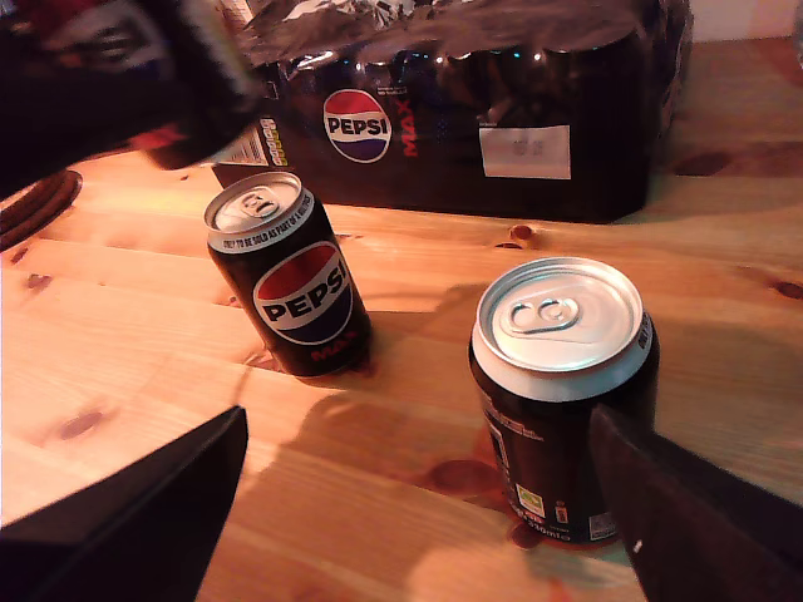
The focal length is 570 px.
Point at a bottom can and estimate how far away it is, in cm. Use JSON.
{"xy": [565, 339], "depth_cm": 18.1}
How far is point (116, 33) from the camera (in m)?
0.211
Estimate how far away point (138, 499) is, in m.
0.089
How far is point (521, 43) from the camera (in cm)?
34.9
